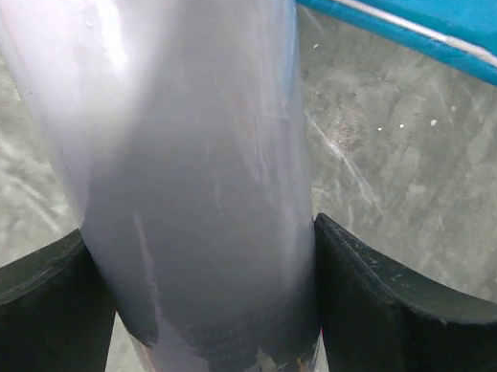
(1) Give me the range from the camera to the white cylindrical tube. (Unit: centimetres) Round it. Answer in a sentence.
Solution: The white cylindrical tube sits about 7 cm away.
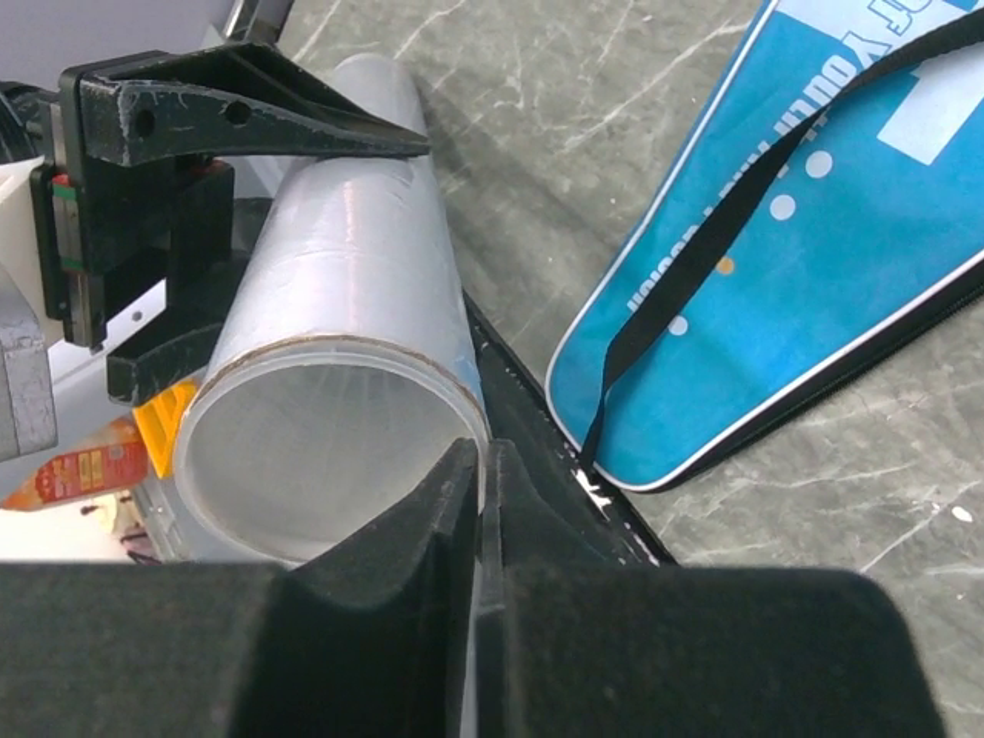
(2) Give me the range from the camera to the long blue racket-shaped bag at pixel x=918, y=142. (Unit: centimetres) Round it. Answer in a sentence.
Solution: The long blue racket-shaped bag sits about 28 cm away.
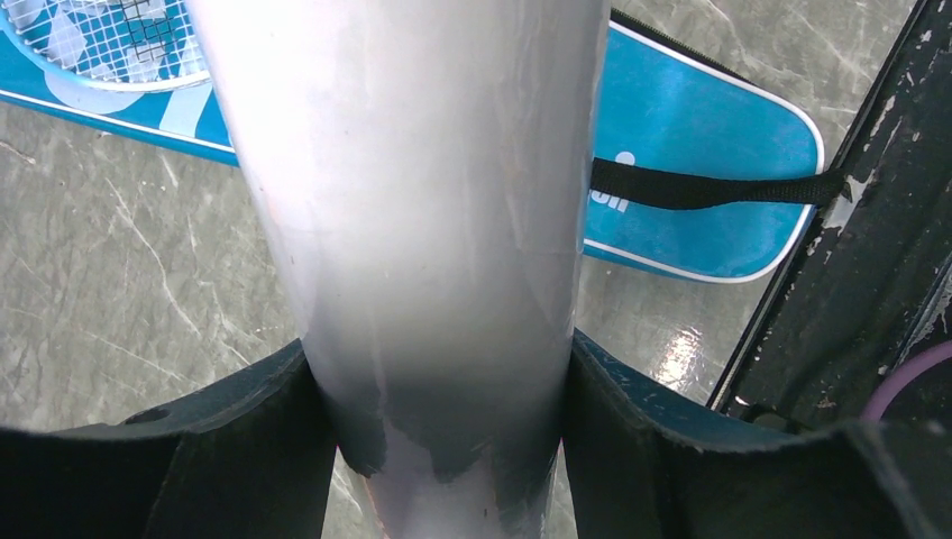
(3) Give me the range from the camera to the white cylindrical tube. (Unit: centimetres) Round it. Answer in a sentence.
Solution: The white cylindrical tube sits about 6 cm away.
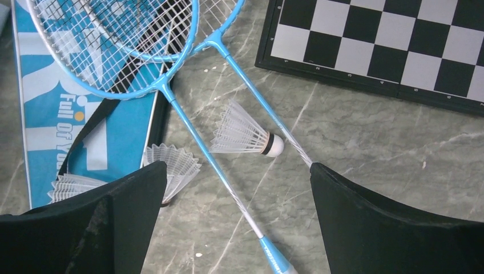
(4) Give me the range from the camera to the white feathered shuttlecock at pixel x=242, y=137. (Unit: centimetres) Round it. Answer in a sentence.
Solution: The white feathered shuttlecock at pixel x=242, y=137 sits about 25 cm away.
